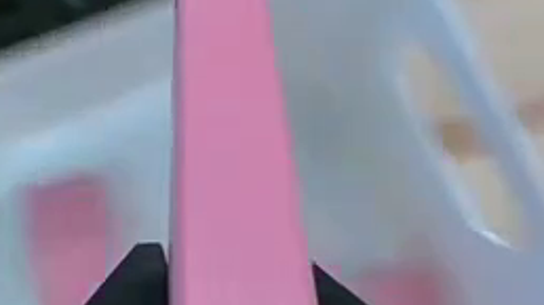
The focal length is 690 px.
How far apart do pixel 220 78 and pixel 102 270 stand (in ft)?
0.459

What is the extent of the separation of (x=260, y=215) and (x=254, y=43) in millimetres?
35

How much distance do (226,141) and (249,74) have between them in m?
0.015

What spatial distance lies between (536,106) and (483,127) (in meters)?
0.087

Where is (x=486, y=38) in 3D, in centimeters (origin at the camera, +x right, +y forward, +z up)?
(7.5, 26.4, 4.1)

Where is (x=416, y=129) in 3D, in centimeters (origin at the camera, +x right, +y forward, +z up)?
(4.7, 24.2, 0.8)

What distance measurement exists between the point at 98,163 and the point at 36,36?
0.048m

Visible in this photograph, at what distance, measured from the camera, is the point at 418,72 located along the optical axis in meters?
0.257

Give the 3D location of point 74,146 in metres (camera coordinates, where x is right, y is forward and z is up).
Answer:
(-0.069, 0.230, 0.002)

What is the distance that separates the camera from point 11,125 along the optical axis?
21.5cm

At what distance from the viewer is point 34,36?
0.224m

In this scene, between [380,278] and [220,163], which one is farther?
[380,278]

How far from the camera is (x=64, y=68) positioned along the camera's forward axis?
19.6cm

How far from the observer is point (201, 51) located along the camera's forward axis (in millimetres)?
103

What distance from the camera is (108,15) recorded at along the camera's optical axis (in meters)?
0.222

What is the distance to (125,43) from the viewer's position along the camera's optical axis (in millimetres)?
200

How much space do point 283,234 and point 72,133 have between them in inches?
6.60

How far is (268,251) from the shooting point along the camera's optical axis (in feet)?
0.253

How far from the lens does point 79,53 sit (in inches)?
7.57
